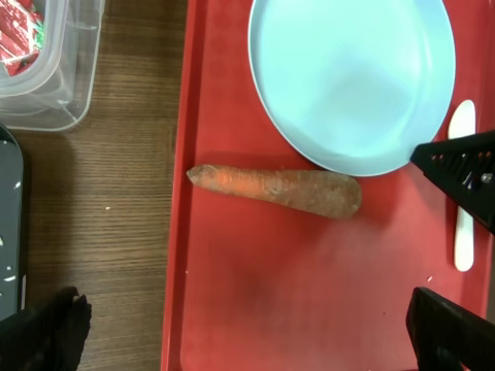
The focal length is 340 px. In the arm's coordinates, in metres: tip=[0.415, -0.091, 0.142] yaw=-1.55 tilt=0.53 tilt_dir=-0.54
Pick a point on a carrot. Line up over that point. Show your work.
Carrot: pixel (317, 192)
Spot straight below the gripper: (182, 231)
Gap right in the picture: about 0.091 m
Gap up in the picture: about 0.029 m
Picture right, in the arm's axes = (cos(yaw), sin(yaw)) = (cos(-1.55), sin(-1.55)) = (0.021, -1.000)
Picture up, in the arm's axes = (-sin(yaw), cos(yaw)) = (1.000, 0.021)
Move = gap right * picture right + gap up * picture up = 0.091 * (0.021, -1.000) + 0.029 * (1.000, 0.021) = (0.031, -0.090) m
Target = tip + move = (0.415, -0.091) + (0.031, -0.090) = (0.446, -0.181) m
Length of the move = sqrt(0.031^2 + (-0.090)^2) = 0.095 m
Already lined up (within 0.02 m)? 0.095 >= 0.02, so no
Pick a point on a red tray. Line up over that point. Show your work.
Red tray: pixel (292, 281)
Spot straight below the gripper: (182, 231)
Gap right in the picture: about 0.087 m
Gap up in the picture: about -0.044 m
Picture right, in the arm's axes = (cos(yaw), sin(yaw)) = (cos(-1.55), sin(-1.55)) = (0.021, -1.000)
Picture up, in the arm's axes = (-sin(yaw), cos(yaw)) = (1.000, 0.021)
Move = gap right * picture right + gap up * picture up = 0.087 * (0.021, -1.000) + (-0.044) * (1.000, 0.021) = (-0.042, -0.088) m
Target = tip + move = (0.415, -0.091) + (-0.042, -0.088) = (0.373, -0.179) m
Length of the move = sqrt((-0.042)^2 + (-0.088)^2) = 0.098 m
Already lined up (within 0.02 m)? 0.098 >= 0.02, so no
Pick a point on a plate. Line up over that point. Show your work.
Plate: pixel (354, 57)
Spot straight below the gripper: (182, 231)
Gap right in the picture: about 0.135 m
Gap up in the picture: about 0.138 m
Picture right, in the arm's axes = (cos(yaw), sin(yaw)) = (cos(-1.55), sin(-1.55)) = (0.021, -1.000)
Picture up, in the arm's axes = (-sin(yaw), cos(yaw)) = (1.000, 0.021)
Move = gap right * picture right + gap up * picture up = 0.135 * (0.021, -1.000) + 0.138 * (1.000, 0.021) = (0.141, -0.132) m
Target = tip + move = (0.415, -0.091) + (0.141, -0.132) = (0.556, -0.223) m
Length of the move = sqrt(0.141^2 + (-0.132)^2) = 0.193 m
Already lined up (within 0.02 m)? 0.193 >= 0.02, so no
